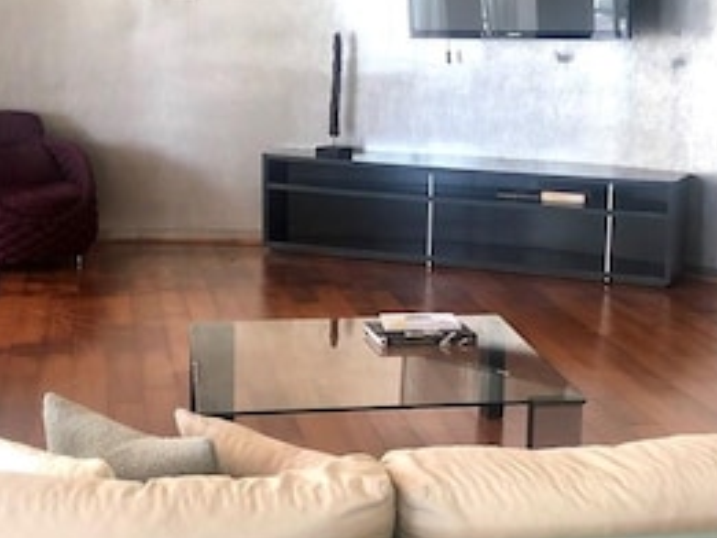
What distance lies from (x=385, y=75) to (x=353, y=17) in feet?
1.27

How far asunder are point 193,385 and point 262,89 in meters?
4.51

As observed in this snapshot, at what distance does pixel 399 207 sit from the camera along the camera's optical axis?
7989 millimetres

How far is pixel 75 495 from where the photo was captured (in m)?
1.81

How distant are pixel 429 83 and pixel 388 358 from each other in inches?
156

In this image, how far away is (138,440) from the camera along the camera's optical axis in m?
2.08

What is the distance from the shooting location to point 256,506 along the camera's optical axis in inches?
72.2

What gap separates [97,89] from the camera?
26.2 ft

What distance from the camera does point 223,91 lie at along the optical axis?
8.08 meters

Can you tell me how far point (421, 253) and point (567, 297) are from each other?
1.17 m

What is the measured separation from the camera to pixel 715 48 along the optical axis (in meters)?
6.91

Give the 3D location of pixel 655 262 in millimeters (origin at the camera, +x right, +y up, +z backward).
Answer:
(1568, 36, -7102)

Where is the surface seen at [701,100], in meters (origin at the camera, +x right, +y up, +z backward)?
(1.80, 0.89, -7.02)

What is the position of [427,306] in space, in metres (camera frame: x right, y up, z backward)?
(0.33, -0.18, -6.55)

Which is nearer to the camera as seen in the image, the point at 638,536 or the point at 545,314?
the point at 638,536

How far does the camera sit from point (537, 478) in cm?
196

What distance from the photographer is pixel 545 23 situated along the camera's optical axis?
7.19 m

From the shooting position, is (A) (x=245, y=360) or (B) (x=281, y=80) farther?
(B) (x=281, y=80)

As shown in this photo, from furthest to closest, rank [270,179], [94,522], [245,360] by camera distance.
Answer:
[270,179], [245,360], [94,522]

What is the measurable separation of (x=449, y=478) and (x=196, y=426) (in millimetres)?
489

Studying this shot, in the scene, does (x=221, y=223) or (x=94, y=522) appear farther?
(x=221, y=223)

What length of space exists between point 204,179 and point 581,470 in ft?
20.9

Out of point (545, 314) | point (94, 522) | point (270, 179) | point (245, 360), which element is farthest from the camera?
point (270, 179)
